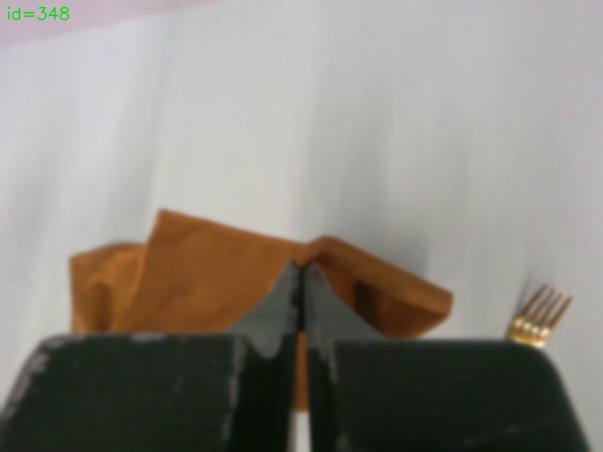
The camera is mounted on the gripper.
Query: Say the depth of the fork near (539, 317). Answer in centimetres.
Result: Approx. 30.2cm.
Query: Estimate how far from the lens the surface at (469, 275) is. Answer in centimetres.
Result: Approx. 32.7cm.
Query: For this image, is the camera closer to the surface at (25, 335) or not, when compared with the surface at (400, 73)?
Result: No.
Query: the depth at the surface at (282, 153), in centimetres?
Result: Approx. 41.7cm.
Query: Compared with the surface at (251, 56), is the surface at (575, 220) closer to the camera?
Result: Yes.
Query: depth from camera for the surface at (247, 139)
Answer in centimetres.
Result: Approx. 43.6cm.
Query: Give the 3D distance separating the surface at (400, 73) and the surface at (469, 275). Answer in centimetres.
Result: Approx. 21.8cm.
